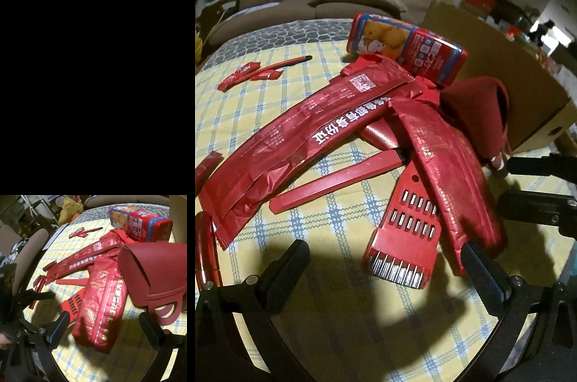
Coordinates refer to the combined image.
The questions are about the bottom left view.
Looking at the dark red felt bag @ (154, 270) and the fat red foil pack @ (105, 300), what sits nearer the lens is the dark red felt bag.
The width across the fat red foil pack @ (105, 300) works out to 0.075 meters.
